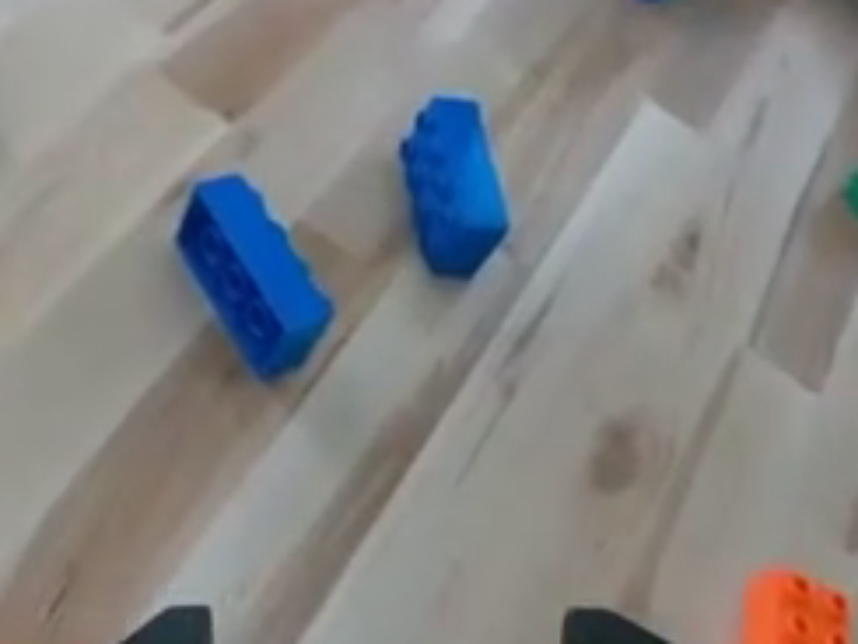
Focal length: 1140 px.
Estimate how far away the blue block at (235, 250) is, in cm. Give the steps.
True size ≈ 7.0 cm
Edge pixels: (193, 186), (304, 356)
Apparent size = √((304 - 193)² + (356 - 186)²) = 203 px
Depth = focal length · true size / apparent size = 1140 · 7.0 / 203 = 39.3 cm
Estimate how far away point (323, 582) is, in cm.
37.2
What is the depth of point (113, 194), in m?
0.41
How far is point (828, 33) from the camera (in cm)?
62.4
